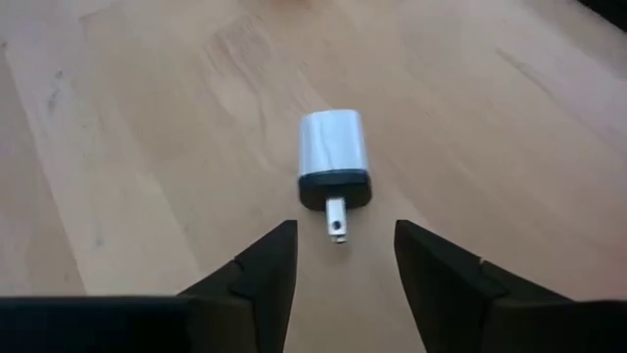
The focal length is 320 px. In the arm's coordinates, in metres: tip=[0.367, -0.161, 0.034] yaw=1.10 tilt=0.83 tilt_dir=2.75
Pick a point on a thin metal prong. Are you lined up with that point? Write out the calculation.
Thin metal prong: pixel (336, 207)
Spot straight below the gripper: (346, 254)
Gap right in the picture ≈ -0.003 m
Gap up in the picture ≈ 0.013 m
Picture right, in the arm's axes = (cos(yaw), sin(yaw)) = (cos(1.10), sin(1.10)) = (0.454, 0.891)
Picture up, in the arm's axes = (-sin(yaw), cos(yaw)) = (-0.891, 0.454)
Move = gap right · picture right + gap up · picture up = -0.003 · (0.454, 0.891) + 0.013 · (-0.891, 0.454) = (-0.013, 0.003) m
Target = tip + move = (0.367, -0.161) + (-0.013, 0.003) = (0.354, -0.158) m
Length of the move = √((-0.013)² + 0.003²) = 0.013 m
Lined up (within 0.02 m)? 0.013 < 0.02, so yes
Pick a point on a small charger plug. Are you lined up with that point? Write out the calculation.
Small charger plug: pixel (334, 180)
Spot straight below the gripper: (346, 254)
Gap right in the picture ≈ -0.003 m
Gap up in the picture ≈ 0.020 m
Picture right, in the arm's axes = (cos(yaw), sin(yaw)) = (cos(1.10), sin(1.10)) = (0.454, 0.891)
Picture up, in the arm's axes = (-sin(yaw), cos(yaw)) = (-0.891, 0.454)
Move = gap right · picture right + gap up · picture up = -0.003 · (0.454, 0.891) + 0.020 · (-0.891, 0.454) = (-0.019, 0.006) m
Target = tip + move = (0.367, -0.161) + (-0.019, 0.006) = (0.348, -0.155) m
Length of the move = √((-0.019)² + 0.006²) = 0.01992 m
Lined up (within 0.02 m)? 0.01992 < 0.02, so yes
